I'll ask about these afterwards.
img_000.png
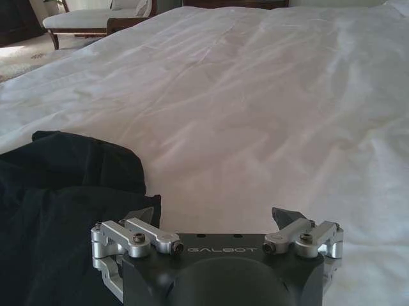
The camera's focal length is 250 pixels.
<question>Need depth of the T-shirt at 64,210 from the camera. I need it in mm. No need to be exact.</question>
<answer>267</answer>
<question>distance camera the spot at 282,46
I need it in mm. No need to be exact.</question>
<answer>752</answer>
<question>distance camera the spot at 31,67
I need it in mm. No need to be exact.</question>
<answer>2856</answer>
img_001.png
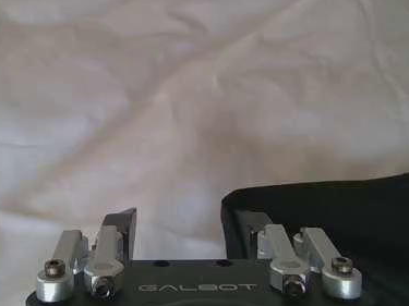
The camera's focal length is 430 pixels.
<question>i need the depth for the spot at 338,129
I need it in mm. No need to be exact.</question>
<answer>353</answer>
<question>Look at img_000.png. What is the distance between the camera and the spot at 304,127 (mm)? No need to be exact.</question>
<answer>419</answer>
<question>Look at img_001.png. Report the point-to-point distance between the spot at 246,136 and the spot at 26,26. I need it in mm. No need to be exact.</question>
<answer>216</answer>
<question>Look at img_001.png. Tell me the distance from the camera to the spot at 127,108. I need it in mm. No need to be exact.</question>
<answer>321</answer>
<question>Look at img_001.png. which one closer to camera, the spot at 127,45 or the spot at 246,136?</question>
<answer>spot at 246,136</answer>
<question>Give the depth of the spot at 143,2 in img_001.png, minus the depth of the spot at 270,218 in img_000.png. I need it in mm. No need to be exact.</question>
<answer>161</answer>
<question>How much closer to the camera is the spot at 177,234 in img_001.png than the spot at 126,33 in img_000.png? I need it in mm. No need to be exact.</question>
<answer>766</answer>
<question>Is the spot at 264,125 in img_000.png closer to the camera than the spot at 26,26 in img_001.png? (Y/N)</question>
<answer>N</answer>
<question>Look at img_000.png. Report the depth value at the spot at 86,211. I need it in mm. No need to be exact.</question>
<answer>259</answer>
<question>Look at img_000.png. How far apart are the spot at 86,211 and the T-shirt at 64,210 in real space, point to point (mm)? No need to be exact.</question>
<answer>30</answer>
